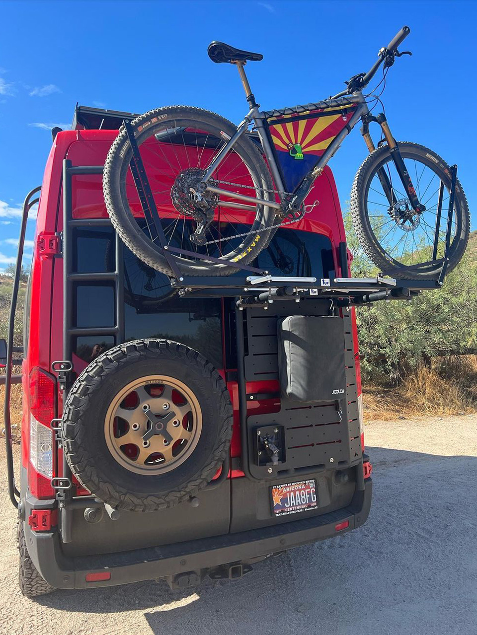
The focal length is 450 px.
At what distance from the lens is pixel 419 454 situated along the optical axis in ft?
20.8

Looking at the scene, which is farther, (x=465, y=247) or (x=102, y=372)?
(x=465, y=247)

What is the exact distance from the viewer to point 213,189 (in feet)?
9.59

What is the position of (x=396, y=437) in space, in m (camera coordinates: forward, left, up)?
(7.30, -2.57, -1.95)

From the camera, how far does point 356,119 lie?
12.0 feet

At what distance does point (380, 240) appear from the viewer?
12.1ft

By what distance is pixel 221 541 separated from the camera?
2689 millimetres

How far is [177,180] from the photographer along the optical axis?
2.94 metres

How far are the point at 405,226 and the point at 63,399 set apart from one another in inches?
121

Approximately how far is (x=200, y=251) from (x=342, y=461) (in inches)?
67.9

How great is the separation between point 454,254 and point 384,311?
6330mm

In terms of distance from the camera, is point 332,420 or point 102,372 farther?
point 332,420

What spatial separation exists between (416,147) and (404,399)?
6836 mm

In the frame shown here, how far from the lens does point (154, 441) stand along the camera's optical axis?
2.36 m

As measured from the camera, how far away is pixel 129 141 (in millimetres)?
2643

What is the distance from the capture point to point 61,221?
2.59 metres

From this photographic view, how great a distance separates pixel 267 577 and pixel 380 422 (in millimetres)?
5562

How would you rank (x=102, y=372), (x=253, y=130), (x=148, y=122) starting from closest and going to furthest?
(x=102, y=372) → (x=148, y=122) → (x=253, y=130)

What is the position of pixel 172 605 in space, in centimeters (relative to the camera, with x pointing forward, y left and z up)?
(295, 44, -189)

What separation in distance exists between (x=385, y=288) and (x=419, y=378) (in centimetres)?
779

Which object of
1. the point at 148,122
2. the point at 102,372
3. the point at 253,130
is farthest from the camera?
the point at 253,130

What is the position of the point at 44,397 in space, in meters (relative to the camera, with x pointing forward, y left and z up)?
(2.45, 1.06, -0.44)

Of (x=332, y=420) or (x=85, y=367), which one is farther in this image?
(x=332, y=420)
